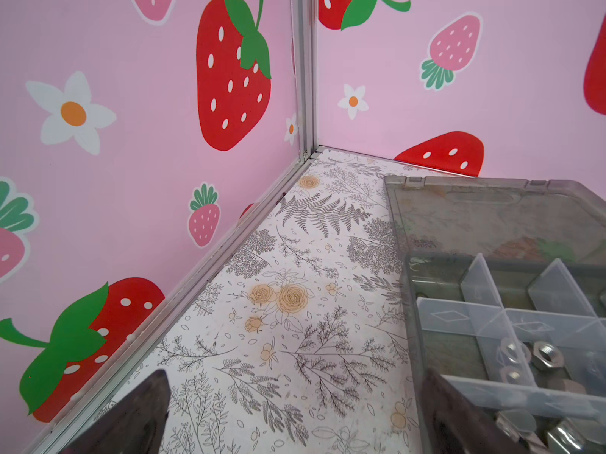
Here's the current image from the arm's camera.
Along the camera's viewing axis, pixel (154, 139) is 0.29 m out.
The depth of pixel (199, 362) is 0.27 m.
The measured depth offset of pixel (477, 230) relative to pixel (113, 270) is 0.09 m.
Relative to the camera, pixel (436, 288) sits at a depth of 0.31 m.
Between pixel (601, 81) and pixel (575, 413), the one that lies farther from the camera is pixel (601, 81).
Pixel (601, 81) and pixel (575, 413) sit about 0.39 m from each other.
